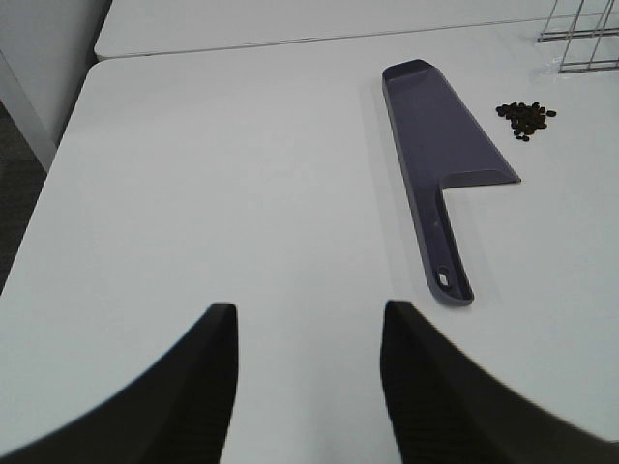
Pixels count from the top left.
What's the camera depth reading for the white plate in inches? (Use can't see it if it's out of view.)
can't see it
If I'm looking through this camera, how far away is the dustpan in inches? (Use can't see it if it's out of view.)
21.5 inches
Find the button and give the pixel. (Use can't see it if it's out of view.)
can't see it
